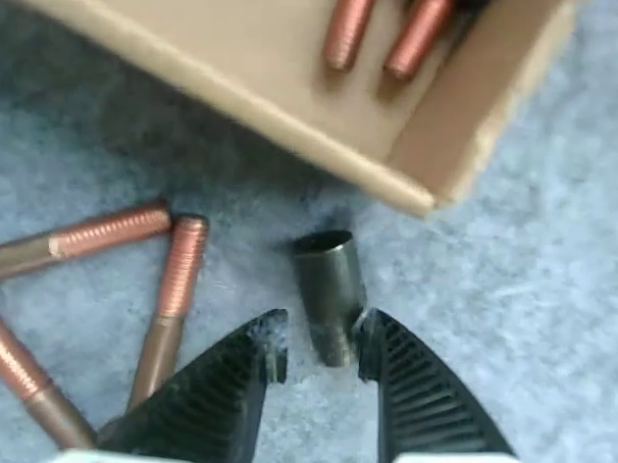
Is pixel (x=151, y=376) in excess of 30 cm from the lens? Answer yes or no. No
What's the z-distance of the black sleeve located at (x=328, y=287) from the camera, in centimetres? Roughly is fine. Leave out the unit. 12
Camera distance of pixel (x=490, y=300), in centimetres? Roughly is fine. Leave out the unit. 14
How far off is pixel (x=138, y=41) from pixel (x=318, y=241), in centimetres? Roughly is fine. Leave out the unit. 7
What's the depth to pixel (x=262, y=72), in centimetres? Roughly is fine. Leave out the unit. 12
